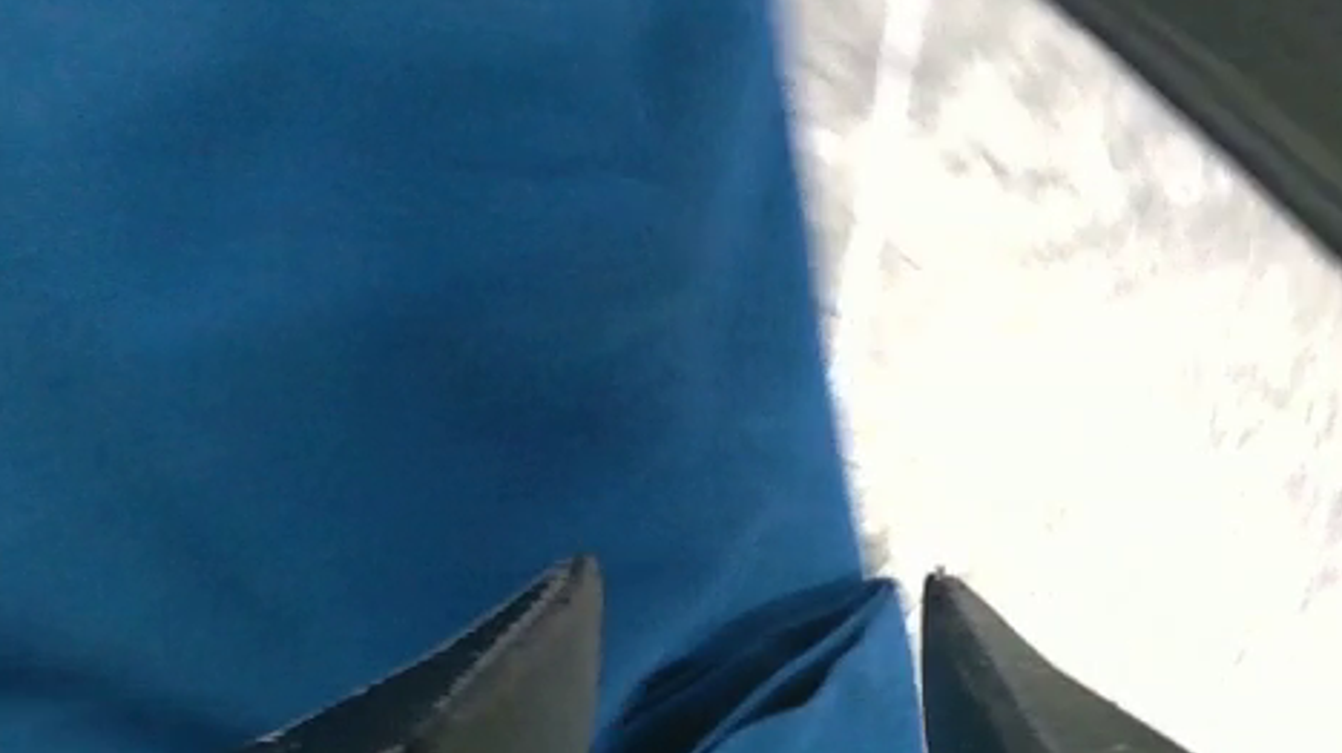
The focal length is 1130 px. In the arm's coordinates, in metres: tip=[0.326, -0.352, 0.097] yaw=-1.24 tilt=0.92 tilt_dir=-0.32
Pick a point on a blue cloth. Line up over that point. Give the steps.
Blue cloth: at (352, 280)
Where the gripper would land: (536, 499)
Gap right in the image ≈ -0.030 m
Gap up in the image ≈ 0.040 m
Image right, in the arm's axes = (cos(yaw), sin(yaw)) = (cos(-1.24), sin(-1.24)) = (0.325, -0.946)
Image up, in the arm's axes = (-sin(yaw), cos(yaw)) = (0.946, 0.325)
Move = gap right · image right + gap up · image up = -0.030 · (0.325, -0.946) + 0.040 · (0.946, 0.325) = (0.028, 0.041) m
New position = tip + move = (0.326, -0.352) + (0.028, 0.041) = (0.354, -0.311) m
Length of the move = √(0.028² + 0.041²) = 0.050 m
Lined up before the move (within 0.02 m)? 0.050 ≥ 0.02, so no
